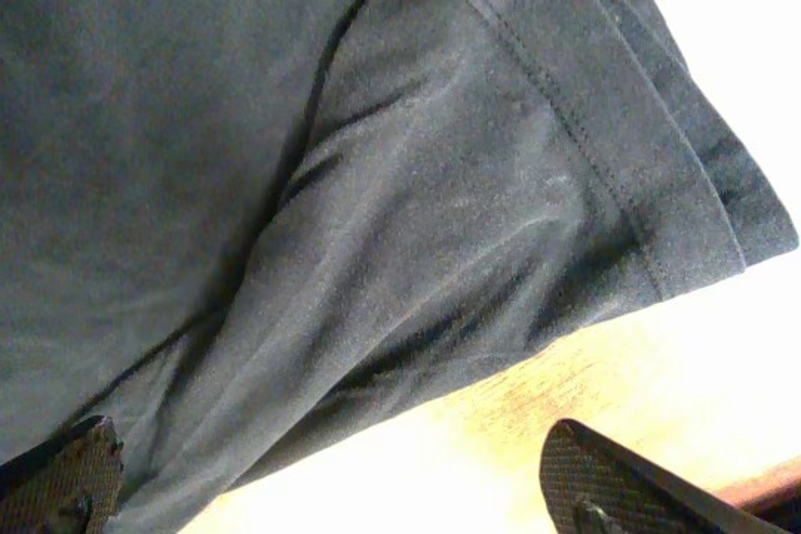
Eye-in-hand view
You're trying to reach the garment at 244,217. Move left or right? left
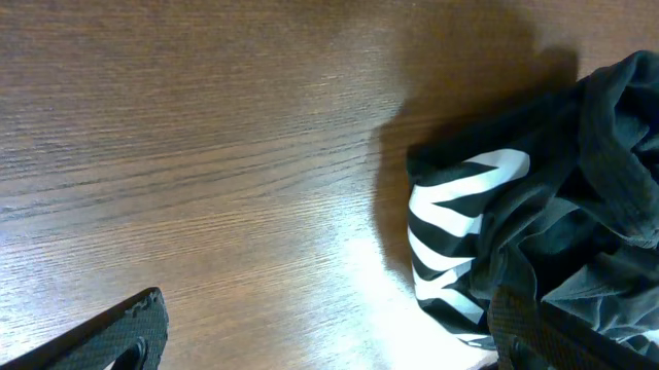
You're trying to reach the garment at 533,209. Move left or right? right
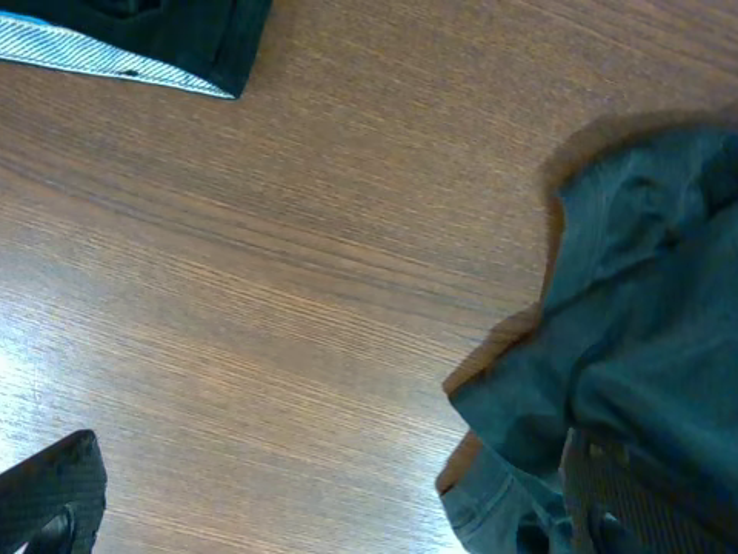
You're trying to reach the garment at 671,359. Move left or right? right
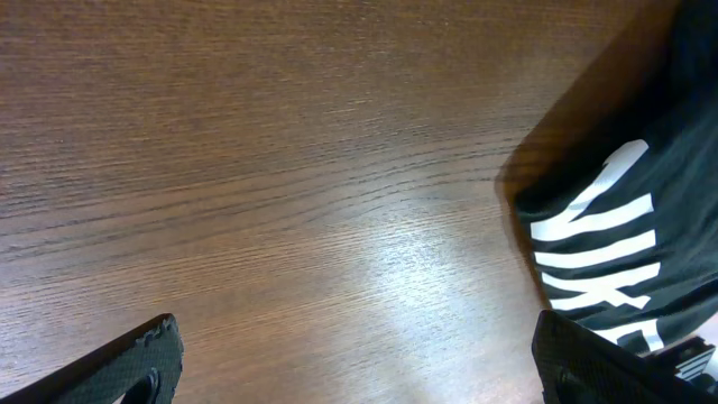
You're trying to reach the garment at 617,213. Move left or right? right
